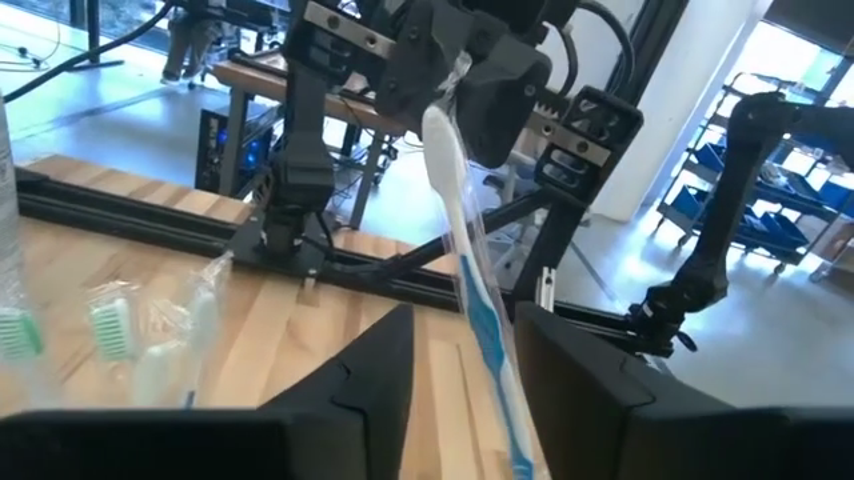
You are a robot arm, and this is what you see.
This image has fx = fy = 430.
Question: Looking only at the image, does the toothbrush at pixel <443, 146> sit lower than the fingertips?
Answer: no

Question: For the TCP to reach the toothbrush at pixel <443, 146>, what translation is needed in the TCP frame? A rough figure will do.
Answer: left: 1 cm; up: 4 cm; forward: 6 cm

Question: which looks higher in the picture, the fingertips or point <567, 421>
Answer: the fingertips

